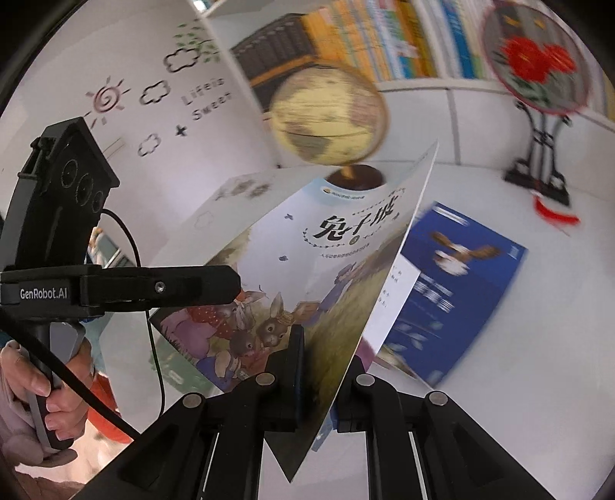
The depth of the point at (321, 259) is 165 mm.
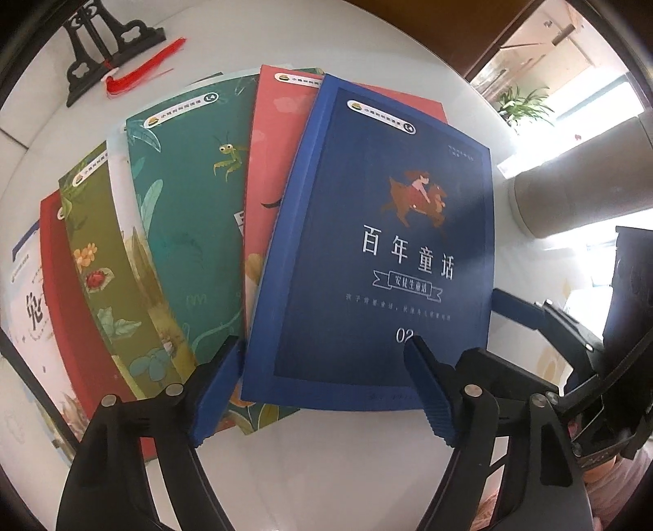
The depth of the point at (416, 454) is 141 mm.
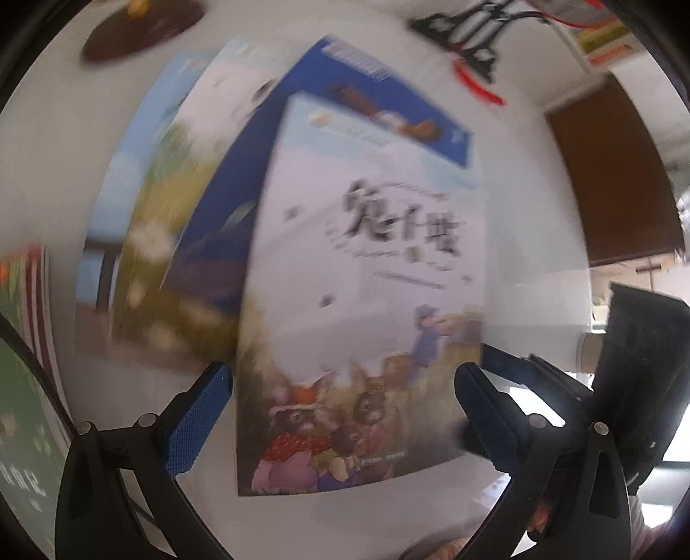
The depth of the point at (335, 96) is 141 mm.
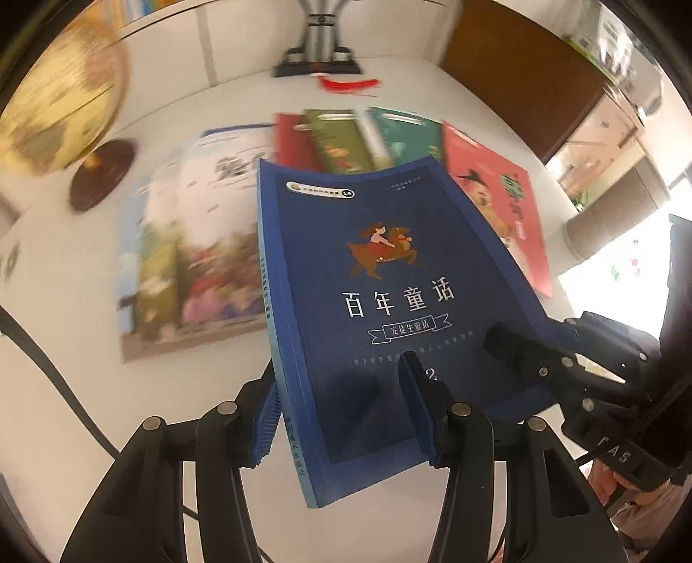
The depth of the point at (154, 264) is 204 mm.
